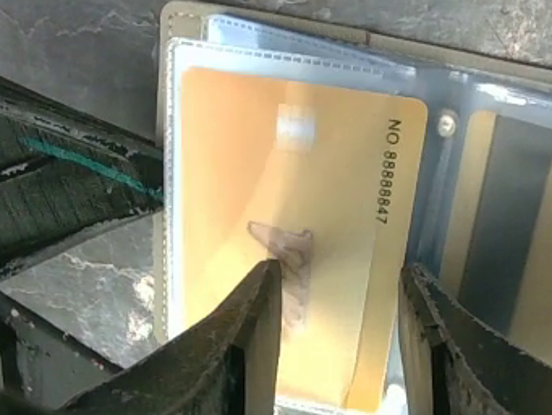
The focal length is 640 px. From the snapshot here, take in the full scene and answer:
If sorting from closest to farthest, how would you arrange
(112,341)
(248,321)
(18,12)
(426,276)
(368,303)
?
(248,321)
(426,276)
(368,303)
(18,12)
(112,341)

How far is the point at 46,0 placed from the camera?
0.696ft

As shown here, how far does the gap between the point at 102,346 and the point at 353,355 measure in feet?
0.41

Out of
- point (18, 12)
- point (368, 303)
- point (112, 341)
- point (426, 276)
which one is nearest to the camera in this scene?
point (426, 276)

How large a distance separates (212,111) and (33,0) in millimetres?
100

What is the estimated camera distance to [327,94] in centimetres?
14.0

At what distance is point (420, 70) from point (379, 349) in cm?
6.9

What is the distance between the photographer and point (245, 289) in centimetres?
12.7

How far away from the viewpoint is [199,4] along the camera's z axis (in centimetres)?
17.2

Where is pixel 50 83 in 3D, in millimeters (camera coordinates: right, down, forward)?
(-75, -42, 222)

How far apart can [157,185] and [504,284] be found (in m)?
0.09

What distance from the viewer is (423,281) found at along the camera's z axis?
12.6cm

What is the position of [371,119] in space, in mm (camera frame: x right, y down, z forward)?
(21, -19, 137)

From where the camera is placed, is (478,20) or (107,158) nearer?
(478,20)

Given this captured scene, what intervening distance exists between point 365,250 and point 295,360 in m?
0.04

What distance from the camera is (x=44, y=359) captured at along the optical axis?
277 mm

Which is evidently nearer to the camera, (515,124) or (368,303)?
(515,124)

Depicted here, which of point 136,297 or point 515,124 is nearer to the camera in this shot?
point 515,124

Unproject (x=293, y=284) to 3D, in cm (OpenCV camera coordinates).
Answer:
(0.5, 1.9, 15.9)

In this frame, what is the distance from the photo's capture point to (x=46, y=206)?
0.17m

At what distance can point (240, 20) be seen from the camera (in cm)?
15.8

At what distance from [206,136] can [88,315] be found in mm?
121

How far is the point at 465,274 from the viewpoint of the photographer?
0.463 feet
